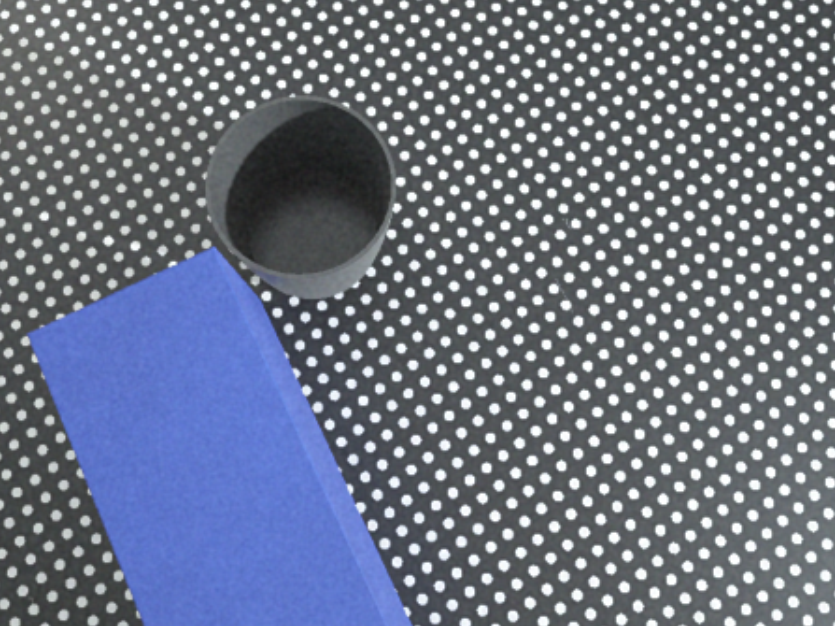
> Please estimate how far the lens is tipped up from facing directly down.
9 degrees
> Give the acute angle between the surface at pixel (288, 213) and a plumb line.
90 degrees
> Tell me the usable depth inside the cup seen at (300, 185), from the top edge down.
7.8 cm
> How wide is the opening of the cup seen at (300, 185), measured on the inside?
7.4 cm
